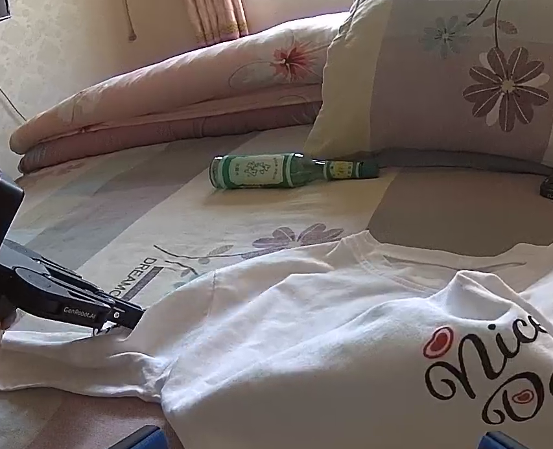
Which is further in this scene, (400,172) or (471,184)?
(400,172)

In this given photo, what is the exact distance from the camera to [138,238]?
62.2 cm

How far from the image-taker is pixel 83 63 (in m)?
2.328

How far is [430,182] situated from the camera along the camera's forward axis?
56.8 cm

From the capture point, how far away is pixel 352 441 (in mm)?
190

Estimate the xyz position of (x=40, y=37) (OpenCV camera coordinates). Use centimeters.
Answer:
(-116.1, -97.2, 206.4)

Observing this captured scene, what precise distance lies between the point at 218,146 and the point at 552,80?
64.0 centimetres

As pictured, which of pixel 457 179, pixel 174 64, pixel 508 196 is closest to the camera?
pixel 508 196

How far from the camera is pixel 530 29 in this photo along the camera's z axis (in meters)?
0.506

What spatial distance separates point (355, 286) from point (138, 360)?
0.184 meters

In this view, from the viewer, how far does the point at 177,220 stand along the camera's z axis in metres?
0.644

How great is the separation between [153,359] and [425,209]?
12.67 inches

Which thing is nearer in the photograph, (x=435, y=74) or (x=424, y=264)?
(x=424, y=264)

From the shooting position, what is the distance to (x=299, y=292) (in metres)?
0.401

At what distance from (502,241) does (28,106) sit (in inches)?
86.86

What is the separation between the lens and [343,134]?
2.161ft

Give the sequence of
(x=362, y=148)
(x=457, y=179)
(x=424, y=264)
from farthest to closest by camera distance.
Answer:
(x=362, y=148) > (x=457, y=179) > (x=424, y=264)

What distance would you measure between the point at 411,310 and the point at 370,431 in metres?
0.055

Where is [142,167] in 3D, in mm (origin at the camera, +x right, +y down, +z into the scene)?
(-271, -123, 961)

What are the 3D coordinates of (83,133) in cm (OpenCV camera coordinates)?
(-52.7, -26.8, 124.6)

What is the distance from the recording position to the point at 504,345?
16.6 cm

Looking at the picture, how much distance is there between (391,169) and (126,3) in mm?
2532

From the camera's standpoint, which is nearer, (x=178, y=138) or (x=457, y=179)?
(x=457, y=179)
